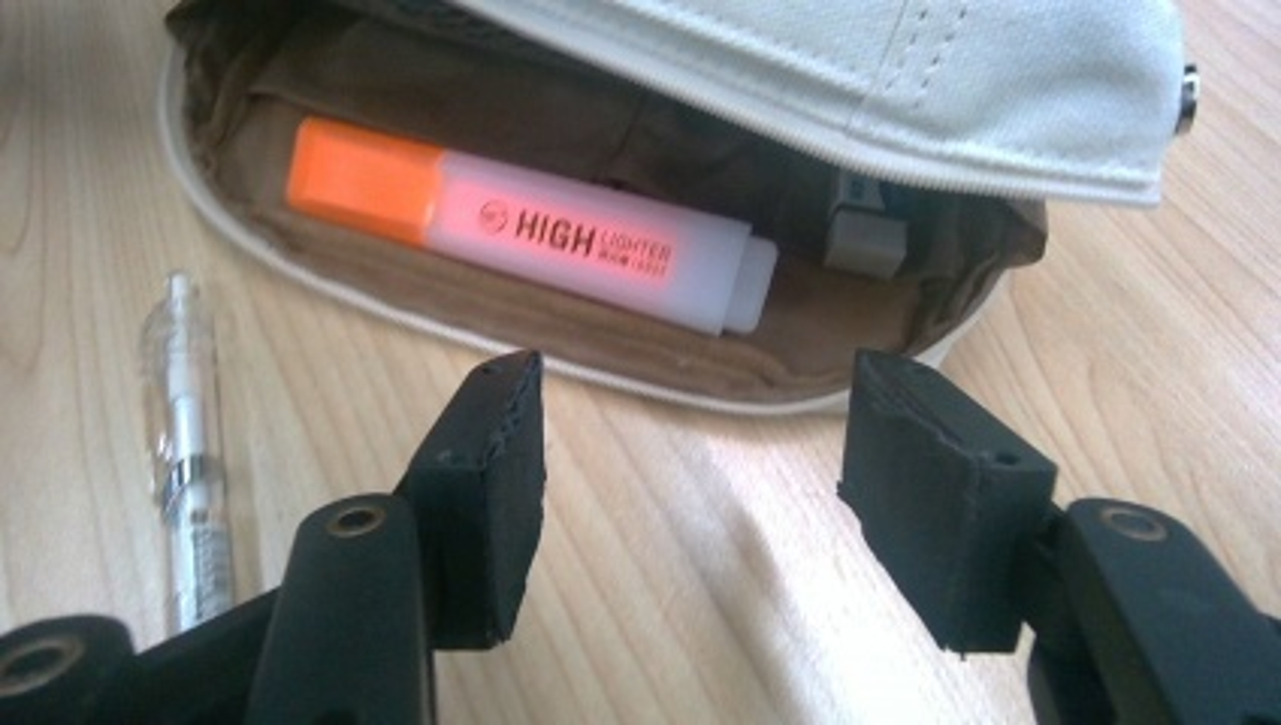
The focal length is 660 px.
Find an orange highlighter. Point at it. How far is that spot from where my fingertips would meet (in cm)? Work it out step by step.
Where the fingertips would meet: pixel (691, 400), depth ≈ 11.2 cm
Orange highlighter: pixel (530, 228), depth ≈ 15.0 cm
Forward = object depth - fingertip depth = 15.0 - 11.2 = 3.8 cm
Right of the fingertips ≈ -3.4 cm
Down from the fingertips ≈ -3.7 cm
Straight-line distance = sqrt(forward^2 + right^2 + down^2) = sqrt(3.8^2 + (-3.4)^2 + (-3.7)^2) = 6.3 cm
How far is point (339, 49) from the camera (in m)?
0.193
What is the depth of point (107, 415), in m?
0.157
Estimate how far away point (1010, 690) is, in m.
0.133
